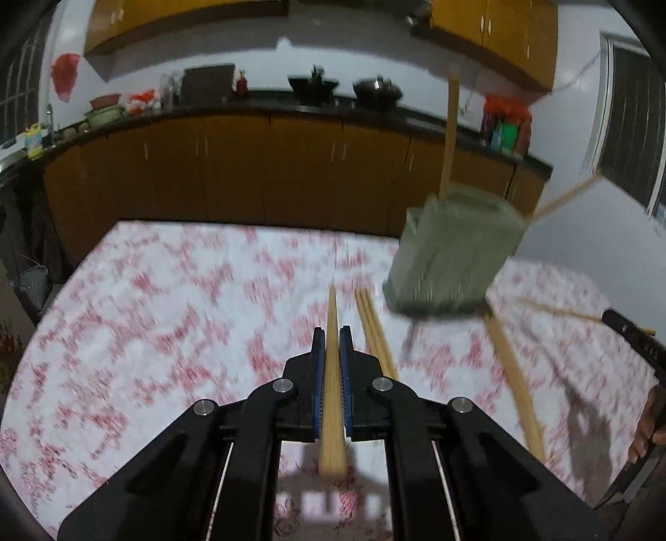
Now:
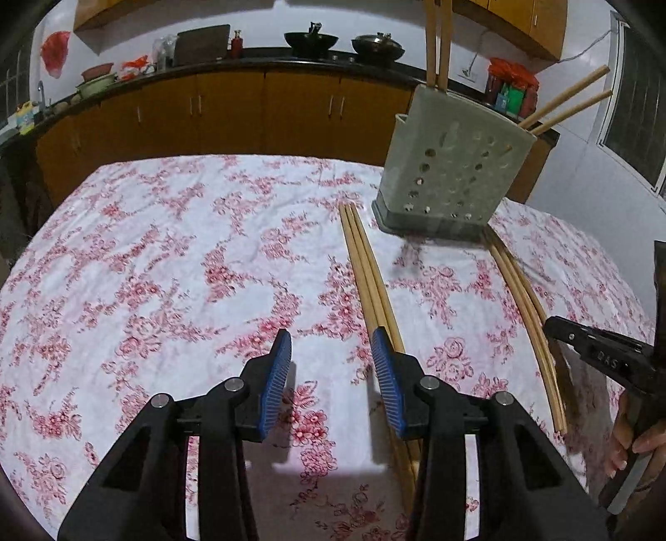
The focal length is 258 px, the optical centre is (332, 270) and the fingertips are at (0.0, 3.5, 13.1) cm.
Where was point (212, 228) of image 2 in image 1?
[247, 314]
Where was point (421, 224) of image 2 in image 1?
[425, 307]
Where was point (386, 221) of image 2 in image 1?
[395, 306]
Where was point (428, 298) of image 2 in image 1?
[429, 373]
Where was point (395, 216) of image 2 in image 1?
[404, 303]
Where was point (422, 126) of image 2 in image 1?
[429, 237]
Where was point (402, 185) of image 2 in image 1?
[410, 280]
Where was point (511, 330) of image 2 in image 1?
[497, 391]
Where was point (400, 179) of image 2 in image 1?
[408, 276]
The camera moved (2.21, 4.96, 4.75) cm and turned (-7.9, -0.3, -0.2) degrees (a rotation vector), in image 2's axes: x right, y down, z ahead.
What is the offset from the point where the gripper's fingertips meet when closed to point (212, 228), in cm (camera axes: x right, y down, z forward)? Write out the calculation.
In image 1: (247, 314)
Lens distortion: too large to triangulate
Depth by eye ~ 21.5 cm
Right of the camera ~ -10.9 cm
Down from the camera ~ -3.8 cm
From the fingertips = (right, down, depth) - fingertips = (-10.9, -3.8, 21.5) - (0.0, 3.5, 13.1) = (-10.9, -7.3, 8.4) cm
Between the fingers? no
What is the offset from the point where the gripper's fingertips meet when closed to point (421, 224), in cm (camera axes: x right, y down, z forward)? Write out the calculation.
In image 1: (425, 307)
Lens distortion: too large to triangulate
Depth by eye ~ 24.5 cm
Right of the camera ~ 8.9 cm
Down from the camera ~ -4.6 cm
From the fingertips = (right, down, depth) - fingertips = (8.9, -4.6, 24.5) - (0.0, 3.5, 13.1) = (8.9, -8.1, 11.4) cm
Between the fingers? no
